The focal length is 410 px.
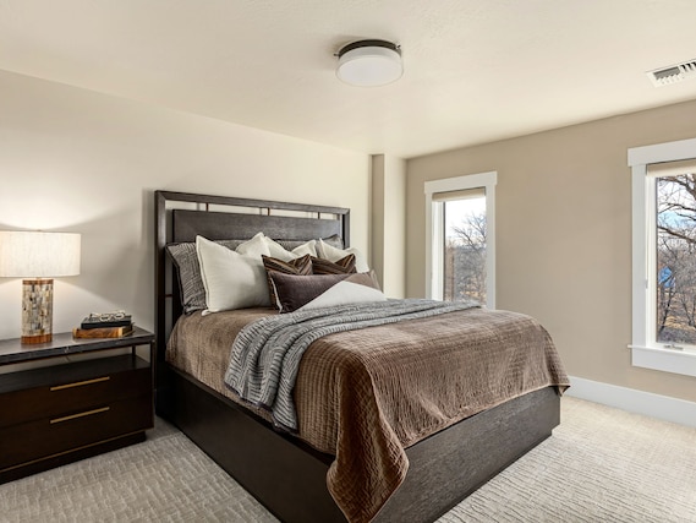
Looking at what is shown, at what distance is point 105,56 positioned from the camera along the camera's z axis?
236 centimetres

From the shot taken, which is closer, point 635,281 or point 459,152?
point 635,281

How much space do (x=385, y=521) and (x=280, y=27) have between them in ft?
7.45

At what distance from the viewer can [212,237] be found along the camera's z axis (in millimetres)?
3405

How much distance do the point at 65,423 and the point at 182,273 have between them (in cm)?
115

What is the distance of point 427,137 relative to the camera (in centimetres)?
404

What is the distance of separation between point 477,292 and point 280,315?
272cm

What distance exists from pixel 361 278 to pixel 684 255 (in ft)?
8.01

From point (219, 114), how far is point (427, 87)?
5.54 ft

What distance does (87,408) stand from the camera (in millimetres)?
2401

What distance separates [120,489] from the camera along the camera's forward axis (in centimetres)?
212

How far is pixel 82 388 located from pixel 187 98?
81.2 inches

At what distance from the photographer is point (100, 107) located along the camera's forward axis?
291 cm

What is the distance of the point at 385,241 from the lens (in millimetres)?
4694

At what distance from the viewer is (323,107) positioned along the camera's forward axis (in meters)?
3.20

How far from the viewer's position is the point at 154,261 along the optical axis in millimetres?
3169

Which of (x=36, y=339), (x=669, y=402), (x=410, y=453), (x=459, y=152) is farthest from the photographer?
(x=459, y=152)

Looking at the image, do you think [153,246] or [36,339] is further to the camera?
[153,246]

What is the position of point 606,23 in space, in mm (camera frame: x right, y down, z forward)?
(1249, -1149, 2021)

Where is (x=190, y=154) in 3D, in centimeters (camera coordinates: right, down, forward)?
(-129, -87, 336)

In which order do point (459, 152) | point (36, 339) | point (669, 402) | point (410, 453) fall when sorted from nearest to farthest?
point (410, 453) < point (36, 339) < point (669, 402) < point (459, 152)

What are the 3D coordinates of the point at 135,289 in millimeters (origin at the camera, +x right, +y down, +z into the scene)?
(-1596, 211, 3080)
